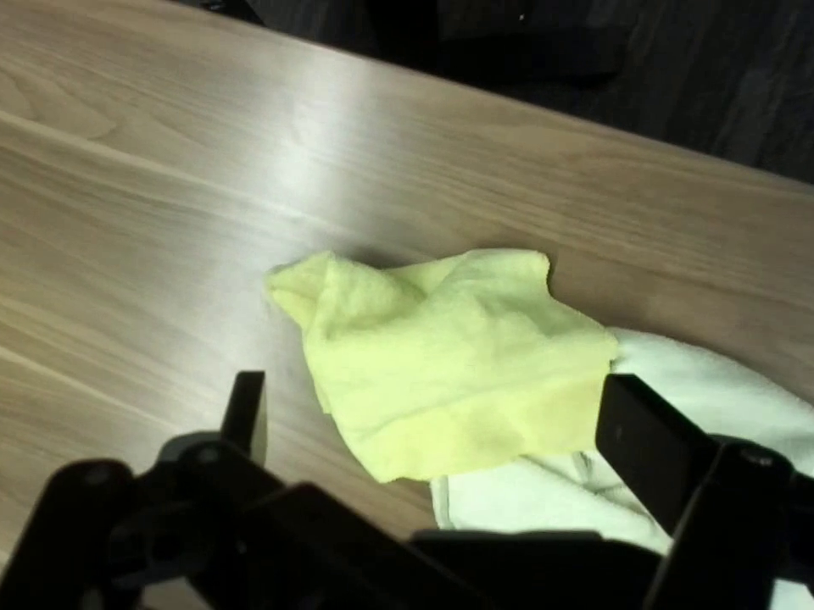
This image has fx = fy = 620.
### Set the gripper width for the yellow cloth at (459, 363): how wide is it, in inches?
approximately 6.6 in

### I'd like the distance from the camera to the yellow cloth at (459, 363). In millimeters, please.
approximately 322 mm

